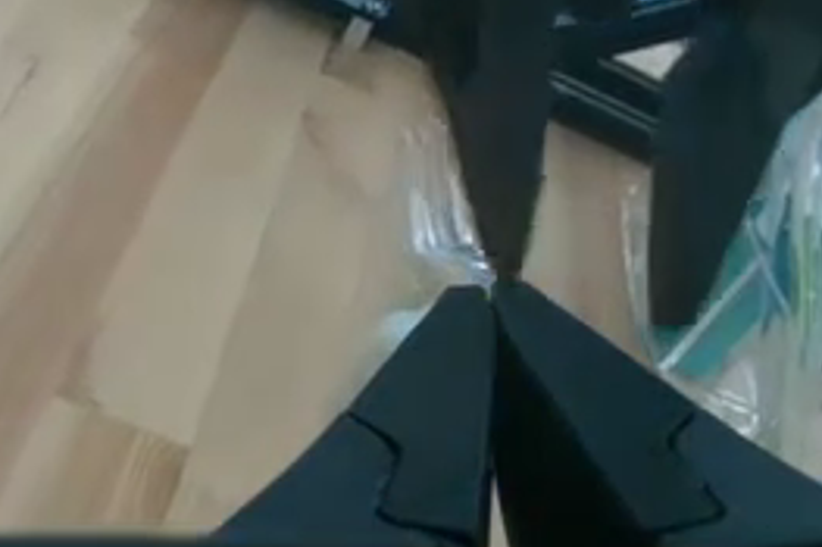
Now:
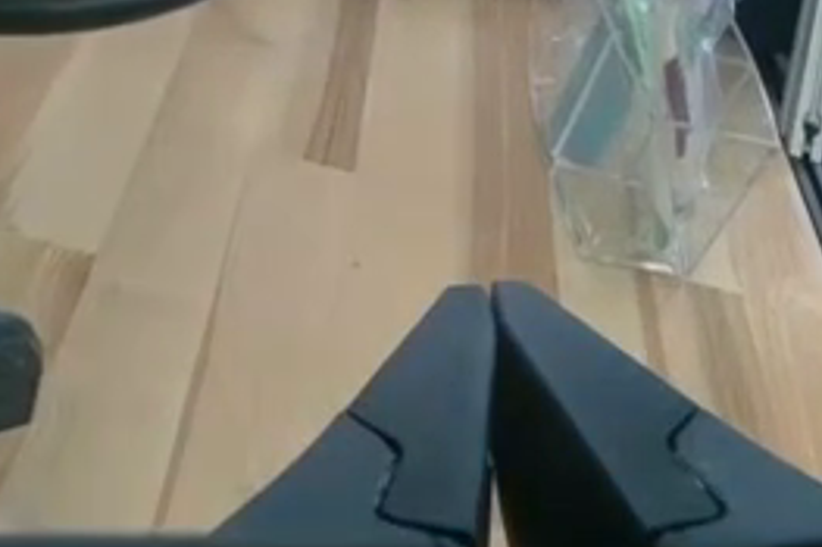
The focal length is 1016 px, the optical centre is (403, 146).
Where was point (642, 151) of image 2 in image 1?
[778, 391]
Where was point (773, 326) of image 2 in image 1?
out of view
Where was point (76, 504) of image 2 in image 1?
out of view
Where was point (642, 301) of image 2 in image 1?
out of view
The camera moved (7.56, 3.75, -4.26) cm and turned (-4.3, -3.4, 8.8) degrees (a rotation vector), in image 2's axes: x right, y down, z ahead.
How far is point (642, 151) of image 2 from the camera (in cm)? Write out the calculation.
Same point in image 1: (778, 391)
Lens distortion: small
With the camera's turn undone = (778, 391) rotated by (4.3, 3.4, -8.8) degrees = (870, 252)
Shift in x = 870 - 642 = 228 px
Pixels from centre = 870 - 403 = 467 px
Depth = (focal length * move right - pixels from centre * move ahead) / shift = (1016 * 7.56 - 467 * (-4.26)) / 228 = (7680.96 - (-1989.42)) / 228 = 9670.38 / 228 = 42.4 cm
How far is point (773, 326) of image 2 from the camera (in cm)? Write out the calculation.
Same point in image 1: out of view, so can't triangulate
Depth: about 43.7 cm
